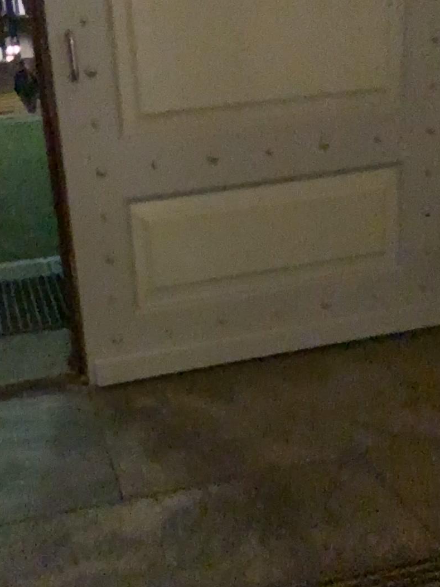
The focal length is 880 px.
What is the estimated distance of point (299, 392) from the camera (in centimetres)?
295

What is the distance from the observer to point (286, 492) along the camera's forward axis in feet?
7.88

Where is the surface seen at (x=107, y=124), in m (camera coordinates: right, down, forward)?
(-0.36, -0.54, 2.81)

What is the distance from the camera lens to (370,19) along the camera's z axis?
9.67ft

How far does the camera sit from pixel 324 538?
2.20 meters

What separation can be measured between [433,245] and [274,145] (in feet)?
2.45

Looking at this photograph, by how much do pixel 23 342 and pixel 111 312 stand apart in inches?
23.3

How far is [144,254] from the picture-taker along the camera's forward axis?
2996 millimetres

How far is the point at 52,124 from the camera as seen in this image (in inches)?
109

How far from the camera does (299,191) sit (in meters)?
3.07

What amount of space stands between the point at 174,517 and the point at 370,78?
1626 millimetres

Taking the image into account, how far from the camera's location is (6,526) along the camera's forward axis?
7.55 feet

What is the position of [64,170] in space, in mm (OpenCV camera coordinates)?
(-495, -393, 2814)

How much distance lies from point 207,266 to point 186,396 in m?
0.46

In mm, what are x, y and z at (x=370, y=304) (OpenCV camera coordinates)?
(561, 41, 3291)

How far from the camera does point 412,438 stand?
2.64 metres
